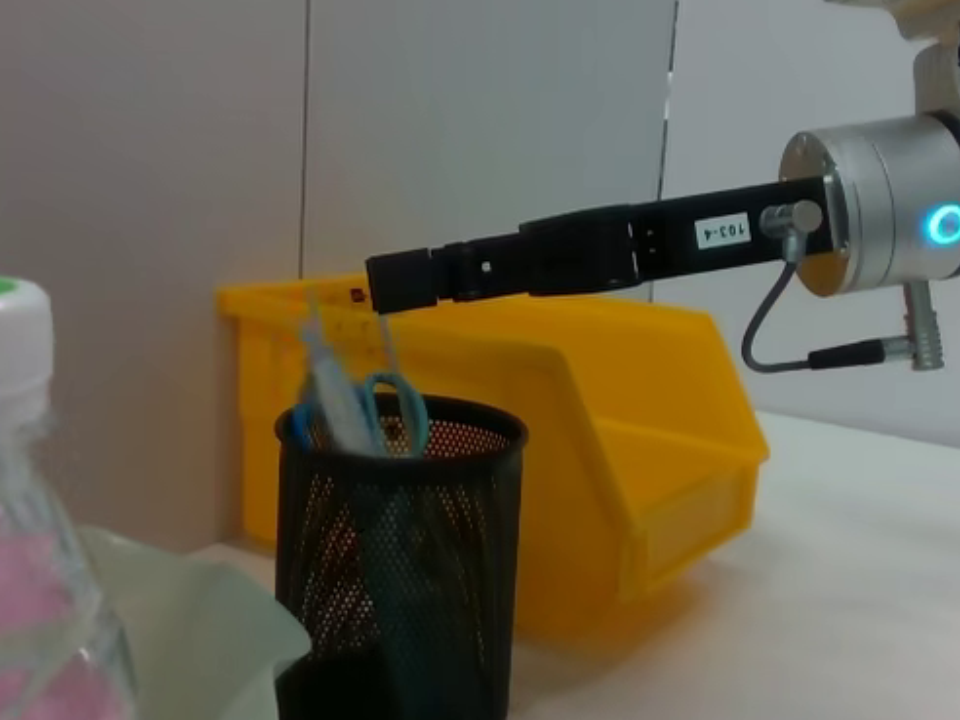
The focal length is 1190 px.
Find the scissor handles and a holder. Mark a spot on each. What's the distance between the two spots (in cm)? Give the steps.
Scissor handles: at (361, 408), depth ≈ 39.8 cm
Holder: at (399, 594), depth ≈ 36.1 cm
Difference across the image ≈ 5.6 cm
Depth difference = 39.8 − 36.1 = 3.7 cm
Straight-line distance = √(difference across the image² + depth difference²) = √(5.6² + 3.7²) = 6.7 cm
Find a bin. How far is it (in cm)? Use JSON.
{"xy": [619, 428], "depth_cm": 57.6}
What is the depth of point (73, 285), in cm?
47.2
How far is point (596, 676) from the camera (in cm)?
45.0
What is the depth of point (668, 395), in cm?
56.5
